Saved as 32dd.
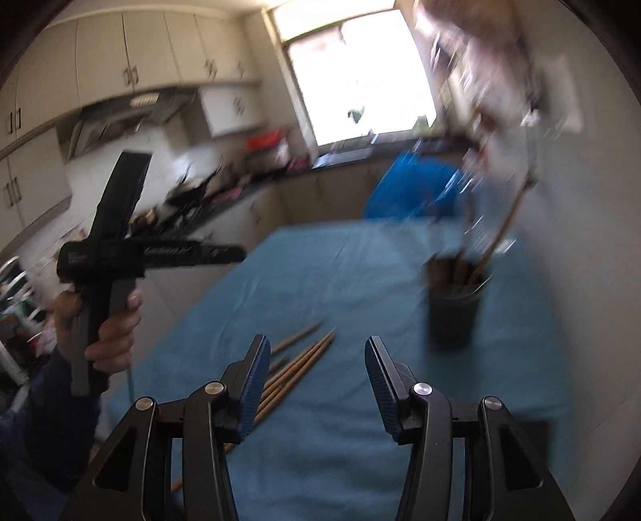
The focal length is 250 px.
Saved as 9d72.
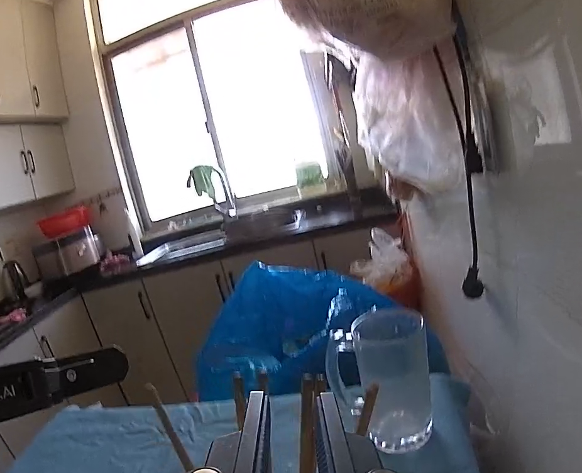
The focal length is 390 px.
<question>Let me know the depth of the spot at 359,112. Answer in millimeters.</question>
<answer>602</answer>
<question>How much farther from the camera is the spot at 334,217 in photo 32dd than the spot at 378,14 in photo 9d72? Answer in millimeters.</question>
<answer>1323</answer>
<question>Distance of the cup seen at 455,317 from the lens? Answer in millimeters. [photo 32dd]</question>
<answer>229</answer>
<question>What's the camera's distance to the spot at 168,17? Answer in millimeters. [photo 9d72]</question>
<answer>1913</answer>
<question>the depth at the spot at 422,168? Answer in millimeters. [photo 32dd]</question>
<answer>724</answer>
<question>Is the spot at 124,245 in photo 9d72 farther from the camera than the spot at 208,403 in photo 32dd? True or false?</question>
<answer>true</answer>
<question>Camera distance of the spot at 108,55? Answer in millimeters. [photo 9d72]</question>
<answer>1978</answer>
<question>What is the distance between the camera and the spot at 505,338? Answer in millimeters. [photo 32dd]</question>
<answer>242</answer>
